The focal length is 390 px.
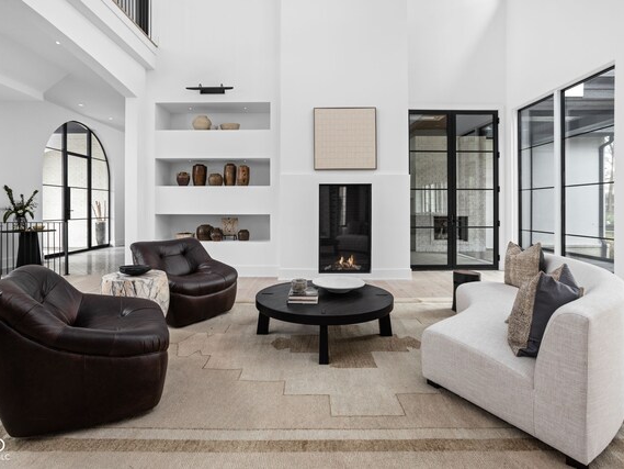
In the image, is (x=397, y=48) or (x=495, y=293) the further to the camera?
(x=397, y=48)

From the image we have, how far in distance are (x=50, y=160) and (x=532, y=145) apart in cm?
969

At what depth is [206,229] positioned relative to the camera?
649 cm

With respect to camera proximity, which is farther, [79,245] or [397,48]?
[79,245]

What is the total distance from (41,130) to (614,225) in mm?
9524

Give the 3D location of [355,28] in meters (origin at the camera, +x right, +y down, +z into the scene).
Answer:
(0.67, -3.13, 5.90)

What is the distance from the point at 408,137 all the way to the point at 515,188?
200cm

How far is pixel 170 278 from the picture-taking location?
3.62 meters

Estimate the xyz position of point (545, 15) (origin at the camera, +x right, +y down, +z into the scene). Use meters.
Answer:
(3.31, -3.10, 5.53)

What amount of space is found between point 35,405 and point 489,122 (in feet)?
23.2

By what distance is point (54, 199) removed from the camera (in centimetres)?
875

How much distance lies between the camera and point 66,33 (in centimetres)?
425

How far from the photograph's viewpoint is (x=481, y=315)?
8.24 feet

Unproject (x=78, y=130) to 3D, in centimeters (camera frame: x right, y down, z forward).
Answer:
(-572, -255, 949)

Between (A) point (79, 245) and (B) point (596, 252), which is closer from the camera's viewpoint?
(B) point (596, 252)

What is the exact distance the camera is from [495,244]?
6.74 metres

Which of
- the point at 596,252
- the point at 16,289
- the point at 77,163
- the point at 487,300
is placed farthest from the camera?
the point at 77,163

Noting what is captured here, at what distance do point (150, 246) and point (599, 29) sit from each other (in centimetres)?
560

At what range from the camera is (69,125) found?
9.15 m

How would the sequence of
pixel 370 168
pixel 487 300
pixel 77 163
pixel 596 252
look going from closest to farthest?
pixel 487 300 < pixel 596 252 < pixel 370 168 < pixel 77 163

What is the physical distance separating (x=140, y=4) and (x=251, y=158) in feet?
9.57

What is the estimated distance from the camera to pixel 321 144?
19.2 feet

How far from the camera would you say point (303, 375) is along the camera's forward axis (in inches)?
99.3
